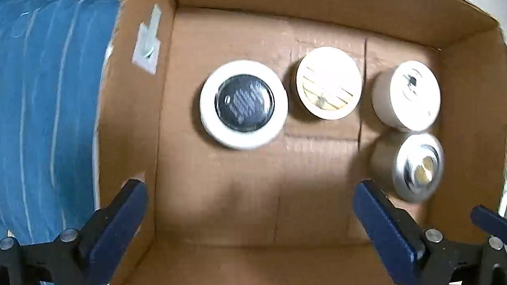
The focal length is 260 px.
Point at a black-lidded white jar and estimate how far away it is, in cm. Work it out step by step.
Pixel: (244, 97)
Endpoints: (243, 60), (243, 149)
Size in the image = 149 − 60 = 89 px
Physical size ≈ 7.4 cm
Depth = focal length × physical size / size in the image = 260 × 7.4 / 89 = 21.6 cm
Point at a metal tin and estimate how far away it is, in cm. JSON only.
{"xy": [406, 161], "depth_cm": 19.2}
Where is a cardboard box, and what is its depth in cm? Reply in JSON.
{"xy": [255, 236], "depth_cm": 23.5}
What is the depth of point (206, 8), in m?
0.243
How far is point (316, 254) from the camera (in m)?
0.217
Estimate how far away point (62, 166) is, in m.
0.226
